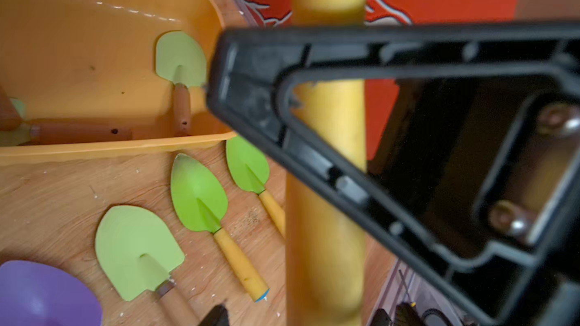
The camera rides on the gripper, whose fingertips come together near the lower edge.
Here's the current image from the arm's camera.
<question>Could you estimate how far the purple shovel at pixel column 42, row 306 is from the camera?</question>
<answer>25.4 centimeters.</answer>
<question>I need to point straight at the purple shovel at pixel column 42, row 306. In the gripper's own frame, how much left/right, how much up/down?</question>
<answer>24.8 centimeters to the left and 13.9 centimeters down.</answer>
